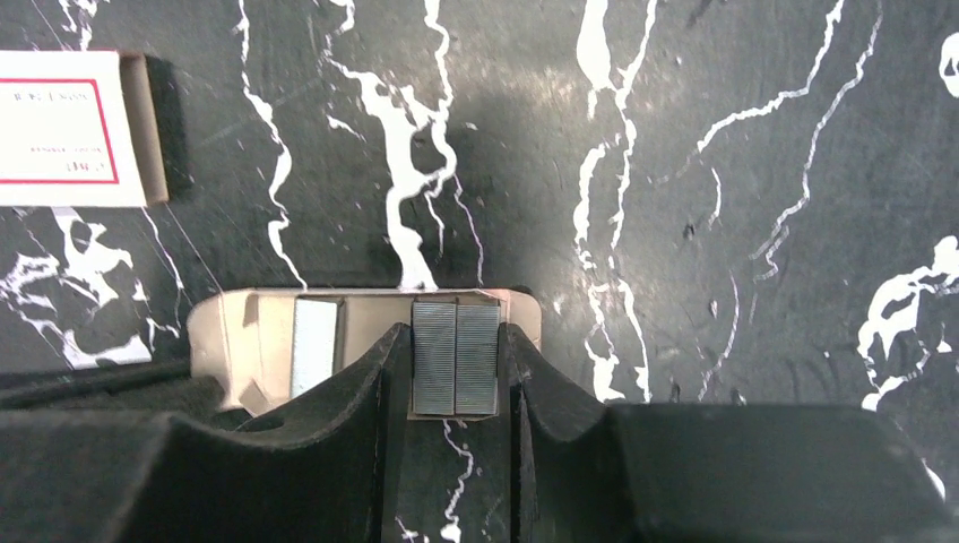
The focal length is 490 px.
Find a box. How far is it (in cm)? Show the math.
Position in the image: (81, 158)
Edges: (84, 52), (84, 206)
Apparent span = 206 − 52 = 154 px
Physical span ≈ 3.9 cm
Depth = focal length × physical span ÷ apparent span = 490 × 3.9 ÷ 154 = 12.4 cm
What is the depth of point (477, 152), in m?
0.138
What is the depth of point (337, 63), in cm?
13.2
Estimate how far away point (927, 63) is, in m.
0.132
